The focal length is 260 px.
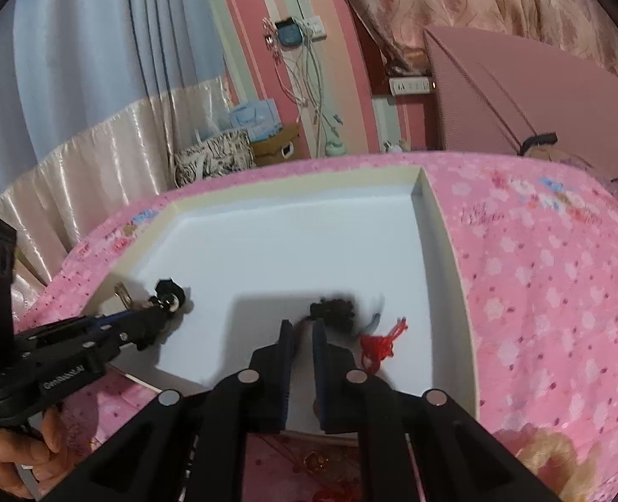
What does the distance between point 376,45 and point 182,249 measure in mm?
906

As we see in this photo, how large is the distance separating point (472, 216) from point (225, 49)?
109.5cm

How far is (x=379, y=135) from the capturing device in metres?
0.910

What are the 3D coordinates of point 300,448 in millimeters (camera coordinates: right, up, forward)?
(-4, -101, 105)

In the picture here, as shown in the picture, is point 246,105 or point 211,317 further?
point 246,105

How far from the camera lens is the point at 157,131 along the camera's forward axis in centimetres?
55.6

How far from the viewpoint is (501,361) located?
0.108 meters

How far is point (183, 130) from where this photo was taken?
713 millimetres

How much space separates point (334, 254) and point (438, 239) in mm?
86

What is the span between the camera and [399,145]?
885 millimetres

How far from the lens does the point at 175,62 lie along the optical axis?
59.4 centimetres

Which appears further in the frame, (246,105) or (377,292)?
(246,105)

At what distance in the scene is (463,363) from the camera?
0.100m

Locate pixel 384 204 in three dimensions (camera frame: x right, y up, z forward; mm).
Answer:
(77, 47, 256)

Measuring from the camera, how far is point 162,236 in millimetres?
314

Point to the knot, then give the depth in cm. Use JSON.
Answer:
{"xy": [379, 344], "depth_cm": 13.1}

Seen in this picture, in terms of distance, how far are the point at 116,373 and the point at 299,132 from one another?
100.8 cm

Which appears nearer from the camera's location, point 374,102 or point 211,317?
point 211,317
